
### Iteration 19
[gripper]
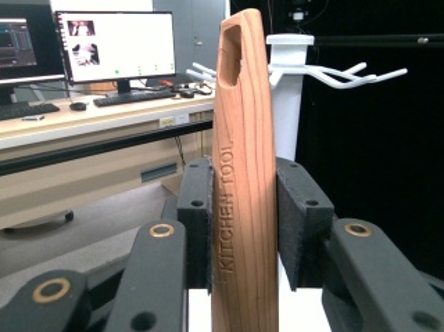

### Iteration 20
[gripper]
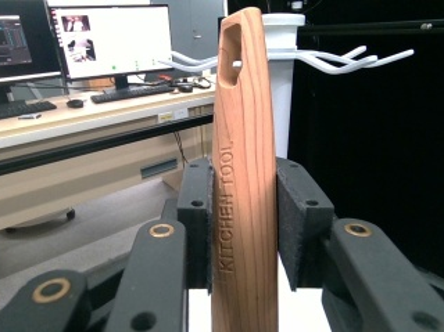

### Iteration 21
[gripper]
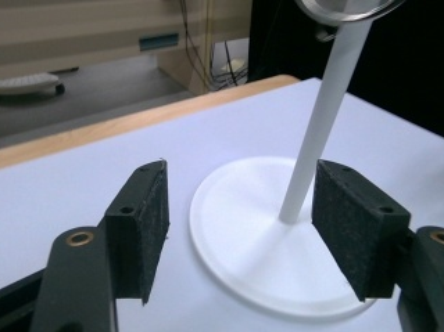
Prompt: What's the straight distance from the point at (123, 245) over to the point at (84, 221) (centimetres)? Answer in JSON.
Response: {"estimate_cm": 26.3}

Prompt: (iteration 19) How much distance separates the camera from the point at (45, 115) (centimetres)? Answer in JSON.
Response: {"estimate_cm": 130.6}

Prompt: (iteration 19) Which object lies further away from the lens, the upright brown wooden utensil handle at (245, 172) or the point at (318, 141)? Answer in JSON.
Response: {"estimate": "point at (318, 141)"}

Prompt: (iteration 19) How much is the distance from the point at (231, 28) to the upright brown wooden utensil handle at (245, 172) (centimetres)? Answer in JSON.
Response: {"estimate_cm": 4.8}

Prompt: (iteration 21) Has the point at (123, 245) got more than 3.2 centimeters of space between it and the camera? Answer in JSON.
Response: {"estimate": true}

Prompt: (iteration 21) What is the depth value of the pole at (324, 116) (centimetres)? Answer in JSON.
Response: {"estimate_cm": 25.4}

